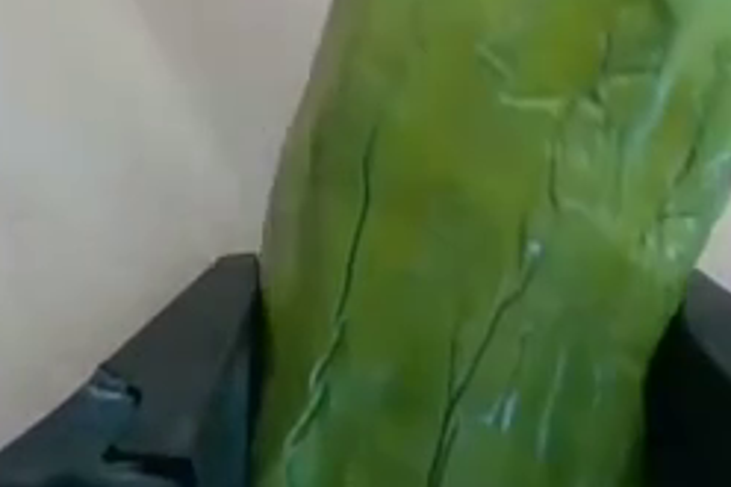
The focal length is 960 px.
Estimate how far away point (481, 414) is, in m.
0.082
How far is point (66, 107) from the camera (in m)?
0.139
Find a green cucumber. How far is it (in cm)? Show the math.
Position in the image: (514, 199)
Edge pixels: (279, 170), (680, 309)
Size in the image = sqrt((680 - 279)^2 + (309 - 170)^2) = 424 px
Actual size ≈ 3.8 cm
Distance = focal length * actual size / size in the image = 960 * 3.8 / 424 = 8.6 cm
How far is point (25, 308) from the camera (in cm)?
13.7
